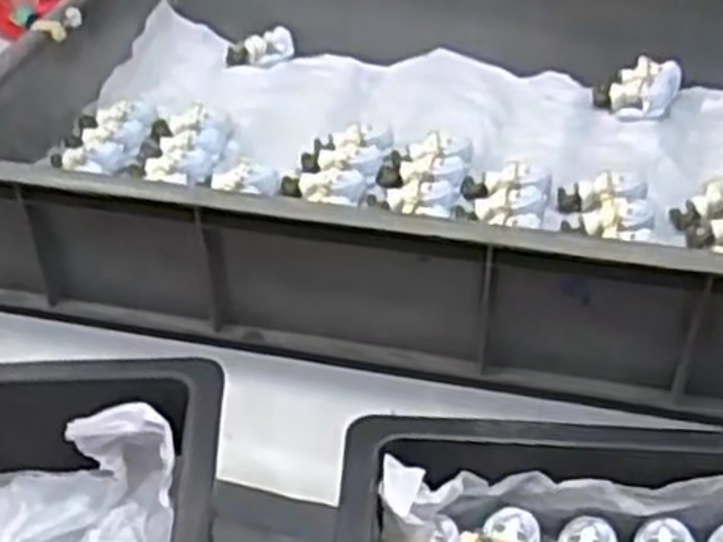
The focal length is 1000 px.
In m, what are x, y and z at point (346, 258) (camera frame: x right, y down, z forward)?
(-0.009, -0.007, 0.618)

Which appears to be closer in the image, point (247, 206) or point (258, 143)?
point (247, 206)

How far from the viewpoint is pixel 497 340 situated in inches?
23.84

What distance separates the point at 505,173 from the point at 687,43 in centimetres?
23.6

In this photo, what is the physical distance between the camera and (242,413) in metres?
0.620

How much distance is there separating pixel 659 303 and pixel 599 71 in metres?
0.357

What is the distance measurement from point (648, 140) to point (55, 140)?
467mm

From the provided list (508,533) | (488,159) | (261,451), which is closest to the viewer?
(508,533)

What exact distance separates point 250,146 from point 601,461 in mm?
448

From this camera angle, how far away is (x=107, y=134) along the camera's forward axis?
79.0cm

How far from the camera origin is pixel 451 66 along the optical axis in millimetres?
882

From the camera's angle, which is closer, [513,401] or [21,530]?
[21,530]

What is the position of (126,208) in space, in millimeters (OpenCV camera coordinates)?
(-142, -37, 609)

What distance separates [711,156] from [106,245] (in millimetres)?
457

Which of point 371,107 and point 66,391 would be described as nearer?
point 66,391

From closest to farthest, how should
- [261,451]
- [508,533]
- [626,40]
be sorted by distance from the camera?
[508,533]
[261,451]
[626,40]

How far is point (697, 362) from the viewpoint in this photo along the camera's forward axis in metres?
0.574

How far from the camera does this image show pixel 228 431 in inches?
23.73

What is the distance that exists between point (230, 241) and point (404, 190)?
15.5 cm

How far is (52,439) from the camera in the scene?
520 mm

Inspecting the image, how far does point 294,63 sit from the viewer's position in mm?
921

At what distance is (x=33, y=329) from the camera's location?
0.700 metres

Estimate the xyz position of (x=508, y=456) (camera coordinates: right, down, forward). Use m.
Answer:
(0.071, 0.090, 0.482)
